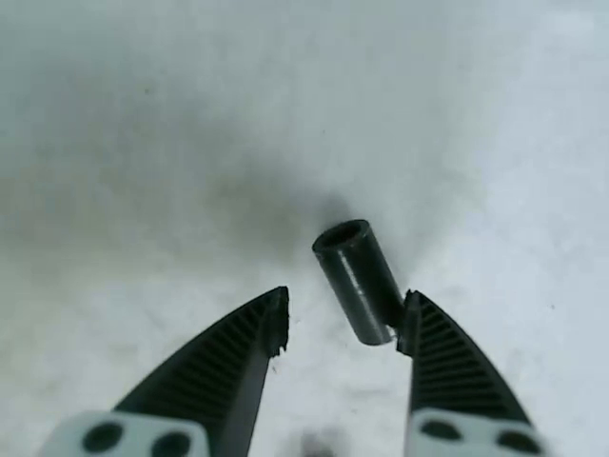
Check whether the black sleeve measures more than 39 mm from side to side.
no
From the image, estimate how long the black sleeve really is. In mm, please. Roughly is fine.
Roughly 35 mm at its longest.
Checking: how far is the black sleeve from my camera right now in mm? Roughly is fine.
About 113 mm.
